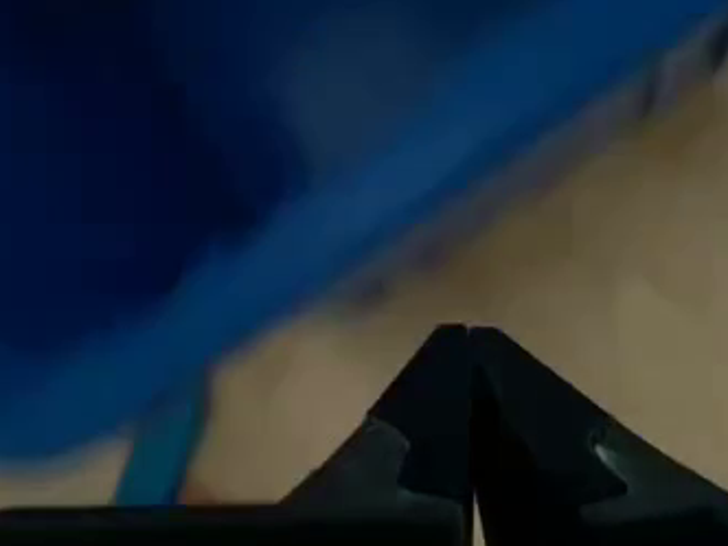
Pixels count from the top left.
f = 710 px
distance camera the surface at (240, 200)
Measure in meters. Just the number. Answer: 0.369
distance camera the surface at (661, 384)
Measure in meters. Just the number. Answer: 0.320
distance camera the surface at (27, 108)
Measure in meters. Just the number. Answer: 0.277
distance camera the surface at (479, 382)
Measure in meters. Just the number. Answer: 0.086
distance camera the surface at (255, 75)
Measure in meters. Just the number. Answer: 0.371
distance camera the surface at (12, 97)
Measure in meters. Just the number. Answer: 0.273
